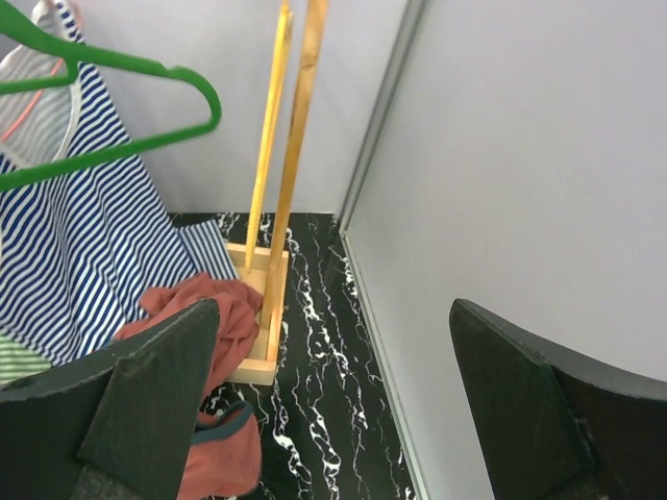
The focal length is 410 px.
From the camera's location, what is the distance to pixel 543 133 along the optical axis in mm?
400

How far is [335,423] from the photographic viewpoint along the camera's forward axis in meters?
0.626

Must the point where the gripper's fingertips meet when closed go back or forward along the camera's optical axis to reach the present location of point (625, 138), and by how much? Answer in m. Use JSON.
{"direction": "forward", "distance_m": 0.173}

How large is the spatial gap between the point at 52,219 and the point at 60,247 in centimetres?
3.4

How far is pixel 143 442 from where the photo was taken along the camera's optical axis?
9.1 cm

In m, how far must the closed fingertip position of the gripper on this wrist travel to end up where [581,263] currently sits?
0.308

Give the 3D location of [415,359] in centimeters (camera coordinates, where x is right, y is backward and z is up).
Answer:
(12.3, -64.8, -16.8)

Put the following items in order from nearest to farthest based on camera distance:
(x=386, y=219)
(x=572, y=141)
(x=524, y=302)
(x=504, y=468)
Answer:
(x=504, y=468)
(x=572, y=141)
(x=524, y=302)
(x=386, y=219)

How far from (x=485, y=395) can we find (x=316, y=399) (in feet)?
1.863

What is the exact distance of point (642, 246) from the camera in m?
0.313

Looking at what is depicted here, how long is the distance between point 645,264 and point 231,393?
0.545 metres

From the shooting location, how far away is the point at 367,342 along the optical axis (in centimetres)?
73.3

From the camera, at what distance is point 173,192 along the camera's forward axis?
0.790m

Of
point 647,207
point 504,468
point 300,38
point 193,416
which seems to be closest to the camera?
point 504,468

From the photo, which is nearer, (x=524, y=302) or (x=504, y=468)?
(x=504, y=468)

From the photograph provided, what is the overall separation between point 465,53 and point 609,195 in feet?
0.912

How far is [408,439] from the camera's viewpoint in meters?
0.633

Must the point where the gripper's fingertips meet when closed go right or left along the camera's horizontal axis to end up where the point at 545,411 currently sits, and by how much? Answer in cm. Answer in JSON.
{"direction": "right", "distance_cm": 4.3}

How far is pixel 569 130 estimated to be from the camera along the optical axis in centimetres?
37.1

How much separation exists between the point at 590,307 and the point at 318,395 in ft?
1.401

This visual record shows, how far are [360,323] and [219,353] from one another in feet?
0.887

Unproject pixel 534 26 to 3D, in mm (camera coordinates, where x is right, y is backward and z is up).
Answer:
(198, -407, 230)

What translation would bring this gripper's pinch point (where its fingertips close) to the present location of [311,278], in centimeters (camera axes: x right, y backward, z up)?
(-5.0, -64.7, -2.8)

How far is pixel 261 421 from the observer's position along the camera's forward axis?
605mm

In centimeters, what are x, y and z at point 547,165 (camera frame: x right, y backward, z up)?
(20.6, -39.7, 8.8)

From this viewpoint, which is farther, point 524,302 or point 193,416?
point 524,302

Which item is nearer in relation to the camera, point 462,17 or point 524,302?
point 524,302
